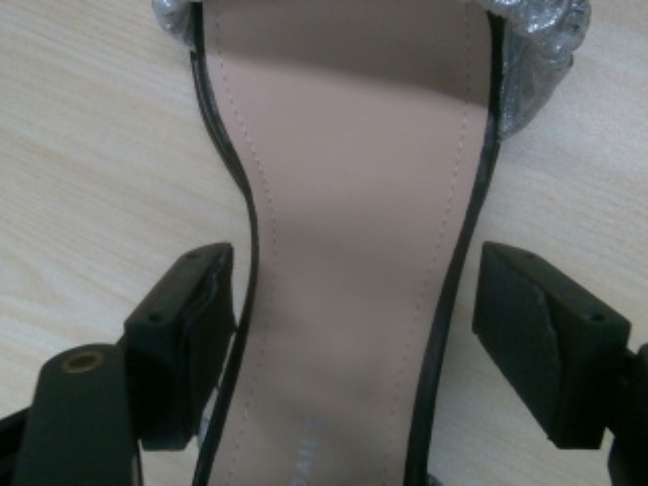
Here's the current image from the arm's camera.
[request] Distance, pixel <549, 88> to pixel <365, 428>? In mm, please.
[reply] 85 millimeters
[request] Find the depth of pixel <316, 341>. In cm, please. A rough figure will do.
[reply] 11 centimeters
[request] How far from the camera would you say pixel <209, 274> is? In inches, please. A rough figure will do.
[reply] 3 inches
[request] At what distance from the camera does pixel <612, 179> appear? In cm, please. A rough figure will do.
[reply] 12 centimeters
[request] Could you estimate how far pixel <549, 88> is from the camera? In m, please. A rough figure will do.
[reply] 0.09 meters
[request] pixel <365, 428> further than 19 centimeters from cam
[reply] No
